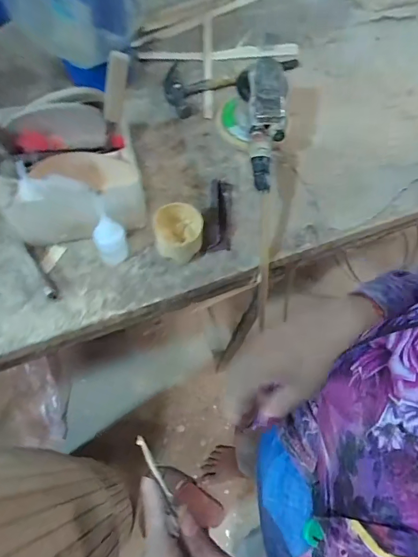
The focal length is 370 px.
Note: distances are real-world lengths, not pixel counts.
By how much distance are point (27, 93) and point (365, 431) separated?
67.5 cm

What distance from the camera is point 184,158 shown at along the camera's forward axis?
539 mm

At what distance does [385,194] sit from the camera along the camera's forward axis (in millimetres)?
526

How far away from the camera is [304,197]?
516mm

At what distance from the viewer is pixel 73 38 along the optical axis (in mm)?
486

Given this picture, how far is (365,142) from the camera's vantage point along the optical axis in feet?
1.870

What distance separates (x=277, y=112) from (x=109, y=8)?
0.265m

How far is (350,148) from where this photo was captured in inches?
22.25

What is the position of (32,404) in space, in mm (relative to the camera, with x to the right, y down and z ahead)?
(-523, 372, 1086)

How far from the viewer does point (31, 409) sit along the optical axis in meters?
1.082

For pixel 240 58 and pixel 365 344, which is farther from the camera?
pixel 240 58

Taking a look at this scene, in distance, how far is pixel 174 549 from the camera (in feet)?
0.854

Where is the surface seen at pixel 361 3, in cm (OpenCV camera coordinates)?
(29.8, -53.8, 71.6)

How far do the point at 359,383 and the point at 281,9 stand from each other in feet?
2.548

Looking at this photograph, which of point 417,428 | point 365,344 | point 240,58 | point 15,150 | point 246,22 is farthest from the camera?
point 246,22

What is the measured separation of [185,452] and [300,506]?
0.898 meters

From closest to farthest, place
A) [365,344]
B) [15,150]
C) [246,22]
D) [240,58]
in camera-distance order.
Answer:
[365,344]
[15,150]
[240,58]
[246,22]

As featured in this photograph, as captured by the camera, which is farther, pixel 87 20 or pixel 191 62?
pixel 191 62

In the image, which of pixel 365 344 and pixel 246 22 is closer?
pixel 365 344

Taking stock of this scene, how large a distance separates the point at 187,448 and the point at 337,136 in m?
0.941

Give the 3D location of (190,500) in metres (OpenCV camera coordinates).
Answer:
(-0.052, 0.626, 1.033)

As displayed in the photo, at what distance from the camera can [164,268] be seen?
1.472 ft

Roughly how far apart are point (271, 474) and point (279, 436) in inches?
1.25
